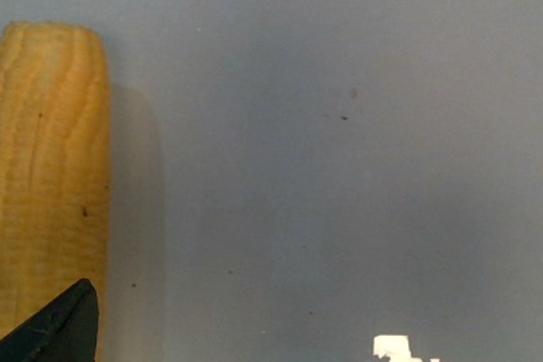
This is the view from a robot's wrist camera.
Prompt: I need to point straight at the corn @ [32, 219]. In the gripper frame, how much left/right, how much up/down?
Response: Left: 92 millimeters / down: 38 millimeters.

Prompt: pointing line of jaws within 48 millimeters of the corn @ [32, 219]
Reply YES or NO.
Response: NO.

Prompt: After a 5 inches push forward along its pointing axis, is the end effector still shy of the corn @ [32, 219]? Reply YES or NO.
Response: NO.

